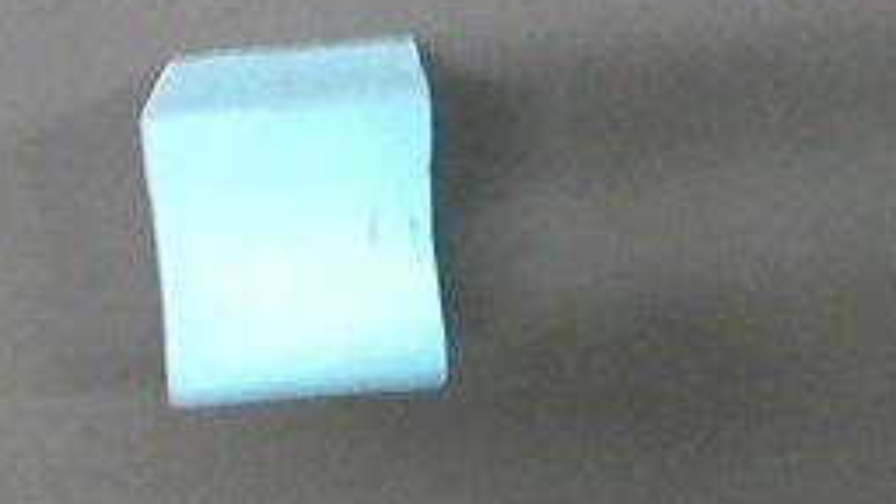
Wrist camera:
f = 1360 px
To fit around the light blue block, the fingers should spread 53 mm.
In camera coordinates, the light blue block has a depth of 263 mm.
